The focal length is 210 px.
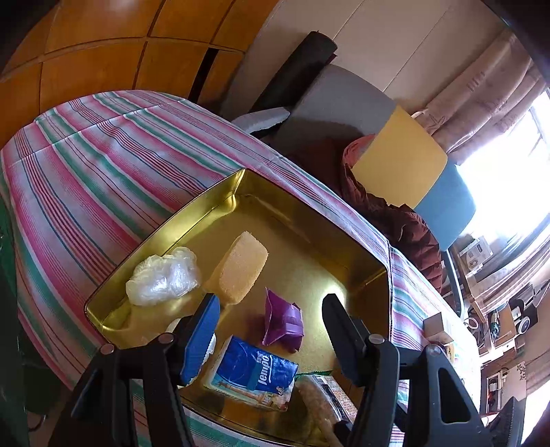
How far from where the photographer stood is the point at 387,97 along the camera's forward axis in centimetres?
70.5

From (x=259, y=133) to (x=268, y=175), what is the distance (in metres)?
0.665

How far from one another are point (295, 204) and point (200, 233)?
0.143 meters

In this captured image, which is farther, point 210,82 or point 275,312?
point 210,82

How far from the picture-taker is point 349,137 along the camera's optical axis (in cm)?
82.4

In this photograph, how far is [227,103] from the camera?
3.764 ft

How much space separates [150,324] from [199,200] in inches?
5.55

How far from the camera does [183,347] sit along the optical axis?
0.231 feet

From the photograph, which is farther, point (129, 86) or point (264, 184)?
point (129, 86)

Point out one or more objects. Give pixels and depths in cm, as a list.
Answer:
- tissue pack [254, 371]: 15.5 cm
- tray [206, 206]: 25.5 cm

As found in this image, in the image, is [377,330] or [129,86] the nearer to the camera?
[377,330]

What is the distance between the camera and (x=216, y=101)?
3.461 ft

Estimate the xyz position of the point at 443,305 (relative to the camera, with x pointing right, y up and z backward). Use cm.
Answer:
(55.6, -21.1, -48.2)

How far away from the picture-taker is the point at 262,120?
2.065 feet

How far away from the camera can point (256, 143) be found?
18.17 inches

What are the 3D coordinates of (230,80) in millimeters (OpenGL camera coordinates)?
(-242, 973, -1009)

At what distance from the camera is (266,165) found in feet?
1.363

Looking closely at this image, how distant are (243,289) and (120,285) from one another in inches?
4.34
